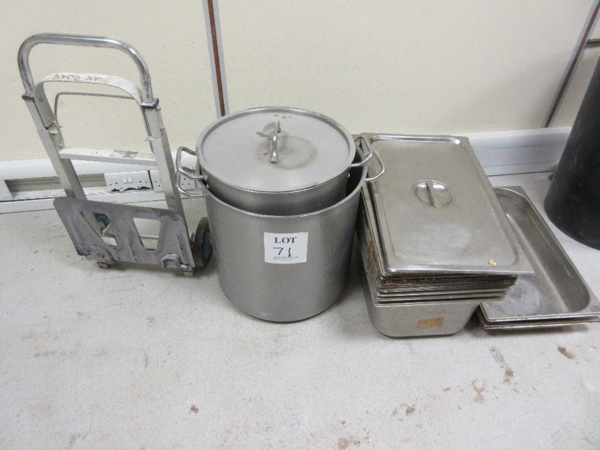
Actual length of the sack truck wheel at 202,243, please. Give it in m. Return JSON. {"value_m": 0.15}
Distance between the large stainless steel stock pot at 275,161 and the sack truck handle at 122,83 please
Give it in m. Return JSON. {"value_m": 0.41}
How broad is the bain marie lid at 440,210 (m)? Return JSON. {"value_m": 0.36}
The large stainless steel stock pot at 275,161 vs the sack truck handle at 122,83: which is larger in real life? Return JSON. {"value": "sack truck handle"}
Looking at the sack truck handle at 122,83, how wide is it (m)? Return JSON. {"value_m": 0.34}
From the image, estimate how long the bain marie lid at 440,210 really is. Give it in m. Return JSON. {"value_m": 0.51}
